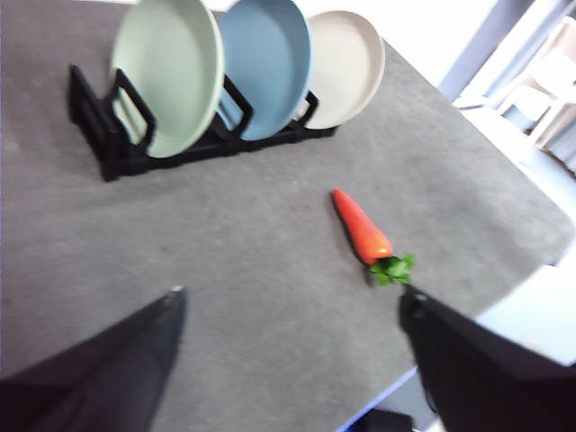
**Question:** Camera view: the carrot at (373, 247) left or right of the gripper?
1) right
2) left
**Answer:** 1)

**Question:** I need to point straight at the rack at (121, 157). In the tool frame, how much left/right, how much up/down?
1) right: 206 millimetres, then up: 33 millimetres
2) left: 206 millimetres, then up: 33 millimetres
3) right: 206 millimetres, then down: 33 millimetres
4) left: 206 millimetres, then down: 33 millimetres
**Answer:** 4)

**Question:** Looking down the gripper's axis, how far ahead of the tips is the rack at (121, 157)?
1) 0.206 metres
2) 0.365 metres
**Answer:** 2)

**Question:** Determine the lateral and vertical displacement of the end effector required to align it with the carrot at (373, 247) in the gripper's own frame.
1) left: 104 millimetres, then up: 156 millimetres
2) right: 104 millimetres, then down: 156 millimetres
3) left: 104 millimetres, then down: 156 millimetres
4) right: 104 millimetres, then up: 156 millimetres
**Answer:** 2)

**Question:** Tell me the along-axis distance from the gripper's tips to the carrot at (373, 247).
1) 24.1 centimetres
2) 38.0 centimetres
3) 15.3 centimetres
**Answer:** 2)

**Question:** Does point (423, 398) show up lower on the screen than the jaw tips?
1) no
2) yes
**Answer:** 2)

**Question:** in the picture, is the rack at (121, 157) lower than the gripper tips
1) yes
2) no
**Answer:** 2)

